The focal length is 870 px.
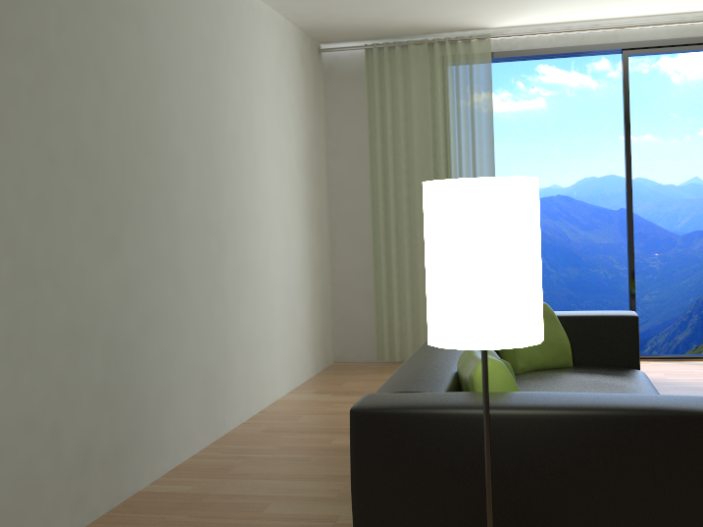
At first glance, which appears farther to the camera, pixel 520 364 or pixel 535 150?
pixel 535 150

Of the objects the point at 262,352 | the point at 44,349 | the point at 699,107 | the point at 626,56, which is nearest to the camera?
the point at 44,349

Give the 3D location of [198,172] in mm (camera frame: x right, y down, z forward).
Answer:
(-810, -485, 4628)

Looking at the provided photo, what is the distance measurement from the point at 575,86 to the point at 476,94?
21.2ft

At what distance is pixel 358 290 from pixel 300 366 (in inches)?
43.8

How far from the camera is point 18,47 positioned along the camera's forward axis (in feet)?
10.2

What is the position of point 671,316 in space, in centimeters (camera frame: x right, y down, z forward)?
(465, 77, 1254)

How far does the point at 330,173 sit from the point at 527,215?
5.29m

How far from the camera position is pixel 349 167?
7198 millimetres

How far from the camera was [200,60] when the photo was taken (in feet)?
15.4

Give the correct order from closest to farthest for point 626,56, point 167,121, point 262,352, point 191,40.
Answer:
point 167,121 → point 191,40 → point 262,352 → point 626,56

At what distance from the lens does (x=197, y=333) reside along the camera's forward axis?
15.0 feet

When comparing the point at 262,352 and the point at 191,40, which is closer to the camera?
the point at 191,40

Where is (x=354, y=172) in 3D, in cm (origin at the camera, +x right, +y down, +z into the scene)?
(3, -76, 719)

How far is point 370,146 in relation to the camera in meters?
7.03

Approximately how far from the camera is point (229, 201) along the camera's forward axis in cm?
506

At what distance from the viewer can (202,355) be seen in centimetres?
462

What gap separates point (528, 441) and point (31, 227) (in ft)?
6.28

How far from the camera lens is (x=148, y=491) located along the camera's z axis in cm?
390

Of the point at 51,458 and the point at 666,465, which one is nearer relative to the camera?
the point at 666,465

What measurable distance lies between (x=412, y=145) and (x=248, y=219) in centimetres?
204

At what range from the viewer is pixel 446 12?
6149mm

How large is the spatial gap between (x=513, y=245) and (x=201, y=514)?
212 cm
